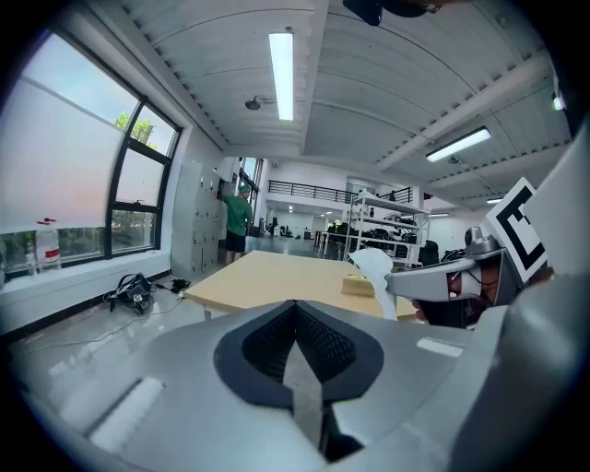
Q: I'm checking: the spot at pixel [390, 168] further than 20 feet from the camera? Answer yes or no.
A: No.
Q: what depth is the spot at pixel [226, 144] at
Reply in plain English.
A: Its depth is about 9.1 feet.
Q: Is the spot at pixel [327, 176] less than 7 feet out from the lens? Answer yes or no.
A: No.
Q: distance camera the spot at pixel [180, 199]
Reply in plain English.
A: About 5.8 feet.
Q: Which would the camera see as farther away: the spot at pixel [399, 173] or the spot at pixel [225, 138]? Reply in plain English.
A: The spot at pixel [399, 173] is farther.
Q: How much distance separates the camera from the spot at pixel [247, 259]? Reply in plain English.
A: Approximately 3.3 feet.
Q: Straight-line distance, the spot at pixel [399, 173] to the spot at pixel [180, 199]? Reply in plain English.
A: Somewhere around 15.7 feet.
